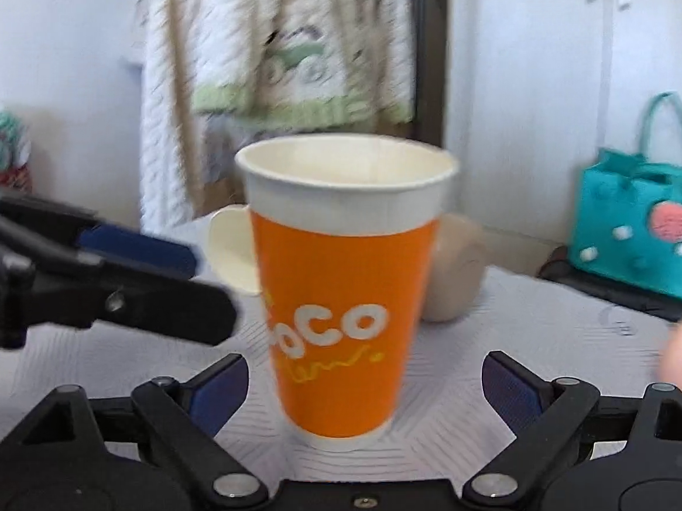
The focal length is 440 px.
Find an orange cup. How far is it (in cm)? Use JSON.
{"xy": [334, 232], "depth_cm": 13.5}
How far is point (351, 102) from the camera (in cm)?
75.6
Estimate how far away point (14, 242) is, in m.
0.08
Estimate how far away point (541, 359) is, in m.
0.26
